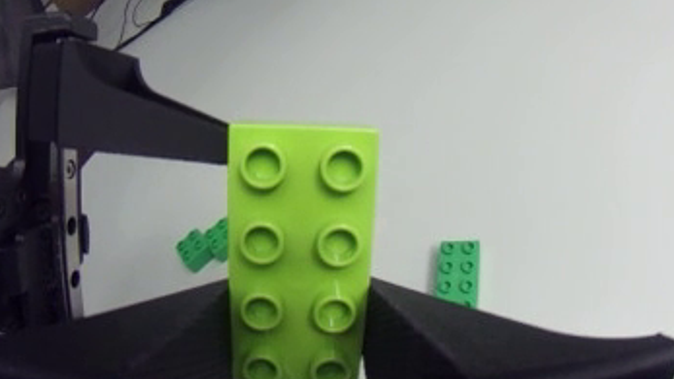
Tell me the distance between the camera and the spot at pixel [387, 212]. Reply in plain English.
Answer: Approximately 39.6 cm.
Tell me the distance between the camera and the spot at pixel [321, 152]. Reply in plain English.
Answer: Approximately 9.3 cm.
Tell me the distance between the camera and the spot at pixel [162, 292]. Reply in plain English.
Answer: Approximately 43.2 cm.
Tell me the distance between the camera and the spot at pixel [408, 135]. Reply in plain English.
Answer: Approximately 44.0 cm.
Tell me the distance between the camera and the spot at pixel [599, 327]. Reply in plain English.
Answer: Approximately 26.9 cm.
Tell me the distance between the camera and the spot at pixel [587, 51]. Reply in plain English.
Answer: Approximately 41.4 cm.
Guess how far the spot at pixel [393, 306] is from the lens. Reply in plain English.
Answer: Somewhere near 8.1 cm.
